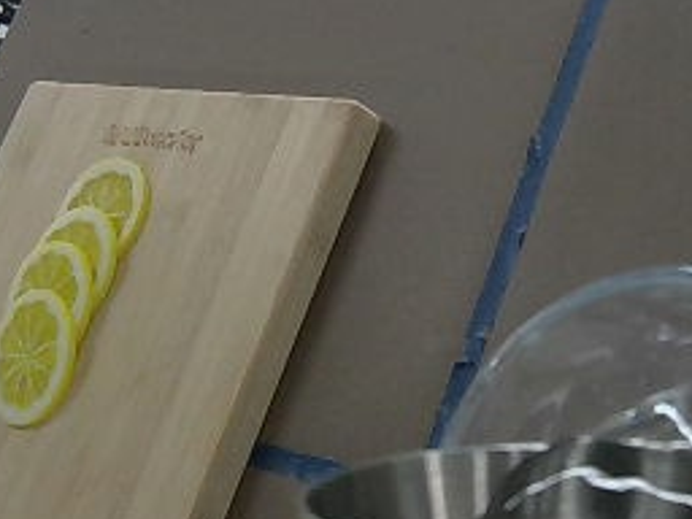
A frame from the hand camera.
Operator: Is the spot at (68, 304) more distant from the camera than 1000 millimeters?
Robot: no
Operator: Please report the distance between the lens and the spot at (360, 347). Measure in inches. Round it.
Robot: roughly 18 inches
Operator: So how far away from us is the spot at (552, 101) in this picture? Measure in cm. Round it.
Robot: roughly 46 centimeters
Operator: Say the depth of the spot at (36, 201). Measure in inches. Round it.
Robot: roughly 24 inches
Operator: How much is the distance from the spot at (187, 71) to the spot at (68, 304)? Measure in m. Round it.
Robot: roughly 0.13 meters
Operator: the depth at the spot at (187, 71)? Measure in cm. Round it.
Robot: roughly 61 centimeters
